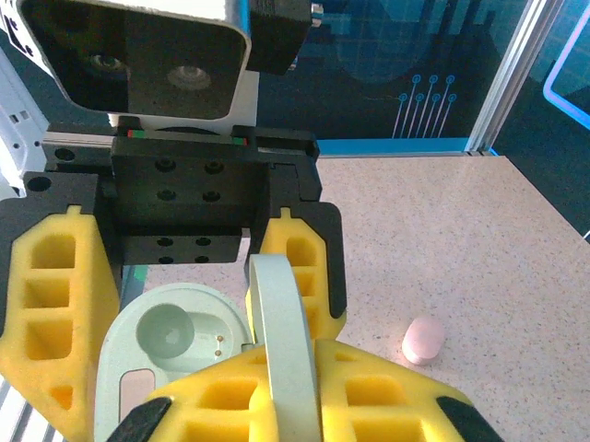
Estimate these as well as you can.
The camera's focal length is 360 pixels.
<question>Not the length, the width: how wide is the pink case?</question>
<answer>4.1 cm</answer>
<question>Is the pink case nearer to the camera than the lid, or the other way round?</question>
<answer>the lid</answer>
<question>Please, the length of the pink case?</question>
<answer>6.2 cm</answer>
